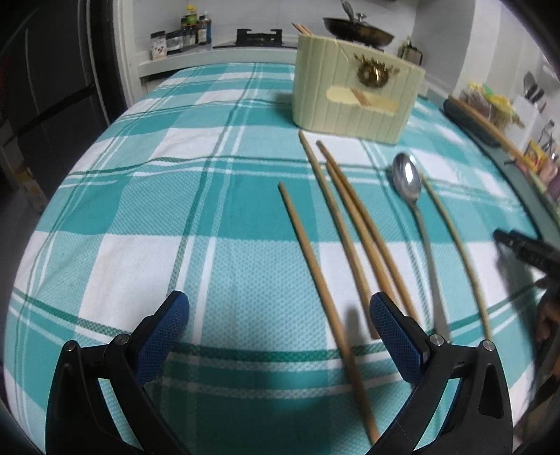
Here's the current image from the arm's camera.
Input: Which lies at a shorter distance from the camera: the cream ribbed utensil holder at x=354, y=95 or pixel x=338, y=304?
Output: Pixel x=338, y=304
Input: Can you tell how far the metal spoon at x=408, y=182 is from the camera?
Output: 0.186 m
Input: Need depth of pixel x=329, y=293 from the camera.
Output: 0.128 m
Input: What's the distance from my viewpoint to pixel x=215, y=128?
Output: 0.242 m
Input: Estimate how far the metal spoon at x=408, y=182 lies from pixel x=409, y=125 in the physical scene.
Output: 0.241 m
